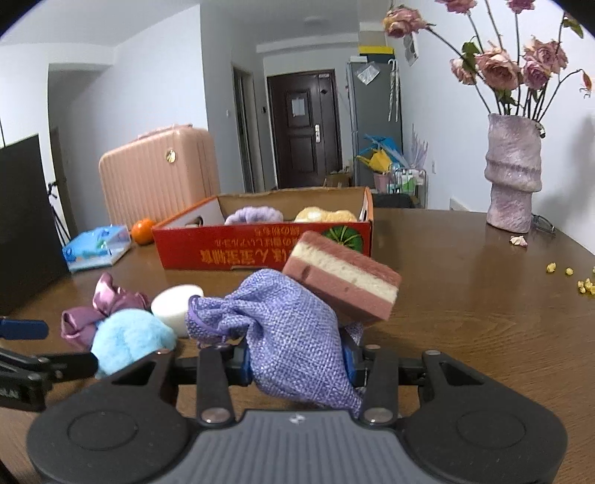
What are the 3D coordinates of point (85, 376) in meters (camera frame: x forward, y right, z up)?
(0.135, -0.143, -0.073)

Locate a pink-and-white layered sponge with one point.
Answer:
(342, 277)

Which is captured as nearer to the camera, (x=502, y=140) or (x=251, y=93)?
(x=502, y=140)

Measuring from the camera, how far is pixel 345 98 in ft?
12.936

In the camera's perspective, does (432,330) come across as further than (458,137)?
No

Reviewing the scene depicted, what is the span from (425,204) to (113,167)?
1996 millimetres

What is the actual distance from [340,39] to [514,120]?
443.0cm

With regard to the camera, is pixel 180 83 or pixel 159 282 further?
pixel 180 83

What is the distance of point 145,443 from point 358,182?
319.6 centimetres

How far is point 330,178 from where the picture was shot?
13.570 ft

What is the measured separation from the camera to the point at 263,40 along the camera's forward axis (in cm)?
330.1

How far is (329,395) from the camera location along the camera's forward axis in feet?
0.309

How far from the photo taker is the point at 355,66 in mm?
2313

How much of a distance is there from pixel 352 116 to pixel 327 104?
1.826 metres

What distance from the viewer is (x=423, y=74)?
1.457 m

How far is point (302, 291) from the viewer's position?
117mm

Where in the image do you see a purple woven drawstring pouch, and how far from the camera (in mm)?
(286, 335), 102 mm

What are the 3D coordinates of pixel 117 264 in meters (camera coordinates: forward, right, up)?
(0.466, -0.360, 0.009)

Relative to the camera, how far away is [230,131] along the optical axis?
301.4 cm
